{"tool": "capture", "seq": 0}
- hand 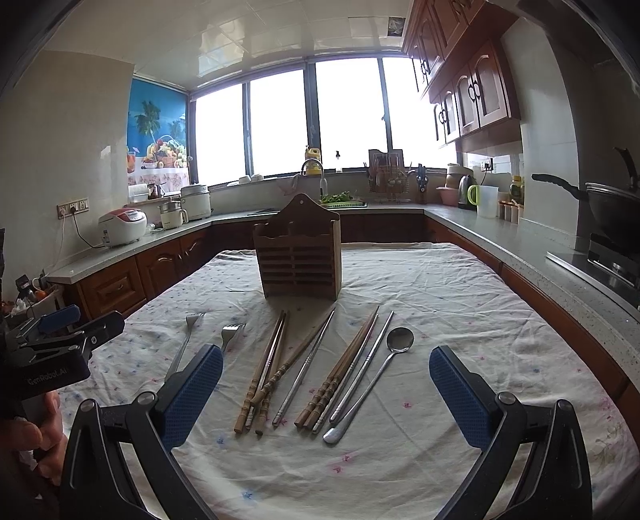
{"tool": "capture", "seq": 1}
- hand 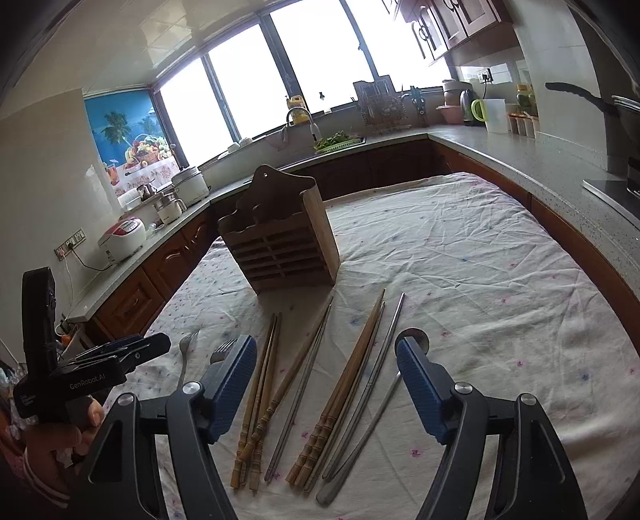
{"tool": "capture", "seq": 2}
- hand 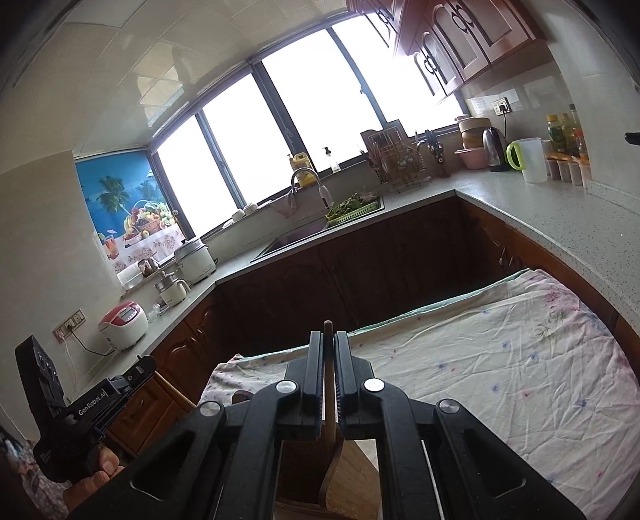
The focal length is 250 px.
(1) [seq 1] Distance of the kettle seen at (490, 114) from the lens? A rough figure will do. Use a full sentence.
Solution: The camera depth at the kettle seen at (490, 114) is 70 centimetres.
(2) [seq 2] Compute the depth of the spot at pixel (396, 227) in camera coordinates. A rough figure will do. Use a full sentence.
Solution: The photo places the spot at pixel (396, 227) at a depth of 109 centimetres.
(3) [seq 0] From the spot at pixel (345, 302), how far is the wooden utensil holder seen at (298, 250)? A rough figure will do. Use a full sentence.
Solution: The distance of the spot at pixel (345, 302) from the wooden utensil holder seen at (298, 250) is about 12 centimetres.
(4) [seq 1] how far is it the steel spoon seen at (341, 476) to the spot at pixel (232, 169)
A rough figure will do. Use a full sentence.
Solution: The distance from the steel spoon seen at (341, 476) to the spot at pixel (232, 169) is 223 centimetres.
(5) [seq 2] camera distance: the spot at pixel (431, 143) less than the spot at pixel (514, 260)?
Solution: no
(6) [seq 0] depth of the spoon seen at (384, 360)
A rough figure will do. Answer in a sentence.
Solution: The camera's distance to the spoon seen at (384, 360) comes out to 27 centimetres.
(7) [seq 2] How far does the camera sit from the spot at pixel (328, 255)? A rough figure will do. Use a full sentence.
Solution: The spot at pixel (328, 255) has a depth from the camera of 122 centimetres.
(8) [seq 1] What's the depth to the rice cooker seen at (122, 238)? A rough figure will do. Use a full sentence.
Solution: From where the picture was taken, the rice cooker seen at (122, 238) is about 100 centimetres away.
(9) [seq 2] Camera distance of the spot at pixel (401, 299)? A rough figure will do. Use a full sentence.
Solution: By my estimate, the spot at pixel (401, 299) is 124 centimetres from the camera.
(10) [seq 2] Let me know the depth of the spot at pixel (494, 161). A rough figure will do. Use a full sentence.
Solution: The range from the camera to the spot at pixel (494, 161) is 91 centimetres.
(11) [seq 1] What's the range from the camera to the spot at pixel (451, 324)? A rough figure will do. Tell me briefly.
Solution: The spot at pixel (451, 324) sits 23 centimetres from the camera.
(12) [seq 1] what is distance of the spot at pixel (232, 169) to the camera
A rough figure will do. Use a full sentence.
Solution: Measured from the camera, the spot at pixel (232, 169) is 191 centimetres away.
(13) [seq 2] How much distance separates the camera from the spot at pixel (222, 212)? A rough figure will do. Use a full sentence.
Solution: Seen from the camera, the spot at pixel (222, 212) lies at a depth of 204 centimetres.
